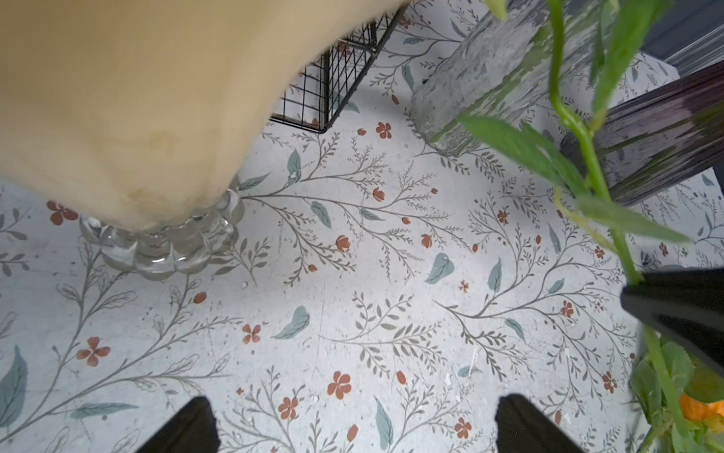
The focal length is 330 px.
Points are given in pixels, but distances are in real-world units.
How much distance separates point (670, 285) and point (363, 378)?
0.593 feet

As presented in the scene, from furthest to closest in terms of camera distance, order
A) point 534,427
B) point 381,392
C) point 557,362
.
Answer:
point 557,362 > point 381,392 > point 534,427

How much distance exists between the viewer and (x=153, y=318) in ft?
0.630

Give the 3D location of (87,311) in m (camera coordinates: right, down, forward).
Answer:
(-0.154, 0.044, 0.181)

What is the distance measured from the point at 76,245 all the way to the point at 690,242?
2.037 ft

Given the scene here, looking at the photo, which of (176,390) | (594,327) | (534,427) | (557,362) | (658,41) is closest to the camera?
(534,427)

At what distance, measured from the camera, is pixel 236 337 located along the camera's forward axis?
0.680 feet

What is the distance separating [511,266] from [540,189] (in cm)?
10.1

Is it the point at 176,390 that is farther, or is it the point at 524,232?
the point at 524,232

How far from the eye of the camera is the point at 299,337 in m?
0.223

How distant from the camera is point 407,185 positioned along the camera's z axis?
0.959 ft

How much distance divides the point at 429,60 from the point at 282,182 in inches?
8.31

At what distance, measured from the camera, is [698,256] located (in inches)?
17.80

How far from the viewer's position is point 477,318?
28.4 centimetres

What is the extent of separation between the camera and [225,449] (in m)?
0.190

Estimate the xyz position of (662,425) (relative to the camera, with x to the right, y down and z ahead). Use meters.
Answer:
(0.278, 0.172, 0.314)

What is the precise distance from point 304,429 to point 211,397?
6.1 centimetres

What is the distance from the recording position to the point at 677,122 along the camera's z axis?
0.301m

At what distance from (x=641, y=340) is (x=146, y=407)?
0.454m

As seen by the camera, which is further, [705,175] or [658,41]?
[658,41]

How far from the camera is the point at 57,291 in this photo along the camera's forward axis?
178 millimetres

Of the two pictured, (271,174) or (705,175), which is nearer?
(271,174)

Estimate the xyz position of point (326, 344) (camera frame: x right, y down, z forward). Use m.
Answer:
(-0.025, 0.076, 0.228)
